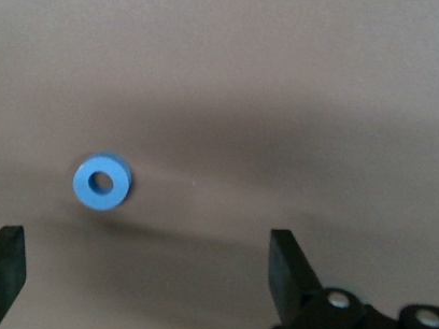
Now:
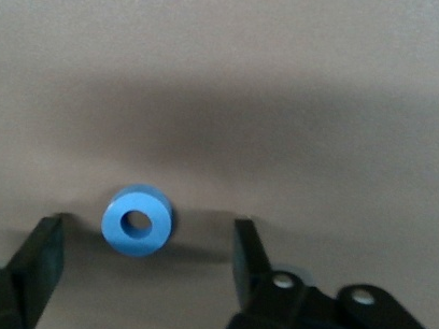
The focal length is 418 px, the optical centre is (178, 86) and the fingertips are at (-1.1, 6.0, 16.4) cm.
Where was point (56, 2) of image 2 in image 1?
[46, 3]
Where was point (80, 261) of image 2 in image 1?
[55, 212]
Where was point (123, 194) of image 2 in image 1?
[92, 157]
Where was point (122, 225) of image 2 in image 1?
[89, 182]
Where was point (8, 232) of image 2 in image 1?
out of view
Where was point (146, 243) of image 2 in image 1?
[108, 199]
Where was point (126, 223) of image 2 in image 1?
[93, 181]
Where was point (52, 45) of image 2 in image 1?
[41, 38]
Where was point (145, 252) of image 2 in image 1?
[106, 206]
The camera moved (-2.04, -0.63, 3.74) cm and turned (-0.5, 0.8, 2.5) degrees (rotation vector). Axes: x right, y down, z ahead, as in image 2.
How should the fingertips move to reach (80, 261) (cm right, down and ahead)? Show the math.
Same point in image 1: (55, 212)
Lens distortion: small
With the camera's turn undone = (55, 212) rotated by (0.5, -0.8, -2.5) degrees = (55, 214)
Shift in y = 214 - 261 = -47 px
Pixels from centre = 214 - 86 = 128 px
Depth = (focal length * move down - pixels from centre * move ahead) / shift = (418 * (-0.63) - 128 * 3.74) / (-47) = (-263.34 - 478.72) / (-47) = -742.06 / (-47) = 15.8 cm
Right of the camera = (x - centre x) * depth / focal length = (80 - 178) * 15.8 / 418 = -3.7 cm
Down from the camera = (y - centre y) * depth / focal length = (261 - 86) * 15.8 / 418 = 6.6 cm
From the fingertips = (right, down, depth) - fingertips = (-3.7, 6.6, 15.8) - (-1.1, 6.0, 16.4) = (-2.6, 0.6, -0.6) cm
Would the fingertips close on that exact spot? maybe
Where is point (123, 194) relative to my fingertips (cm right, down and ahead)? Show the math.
Same point in image 1: (92, 157)
Lens distortion: small
With the camera's turn undone = (92, 157) rotated by (0.5, -0.8, -2.5) degrees = (89, 157)
Shift in y = 157 - 194 = -37 px
Pixels from centre = 157 - 86 = 71 px
Depth = (focal length * move down - pixels from centre * move ahead) / shift = (418 * (-0.63) - 71 * 3.74) / (-37) = (-263.34 - 265.54) / (-37) = -528.88 / (-37) = 14.3 cm
Right of the camera = (x - centre x) * depth / focal length = (123 - 178) * 14.3 / 418 = -1.9 cm
Down from the camera = (y - centre y) * depth / focal length = (194 - 86) * 14.3 / 418 = 3.7 cm
From the fingertips = (right, down, depth) - fingertips = (-1.9, 3.7, 14.3) - (-1.1, 6.0, 16.4) = (-0.8, -2.3, -2.1) cm
Would the fingertips close on that exact spot? no
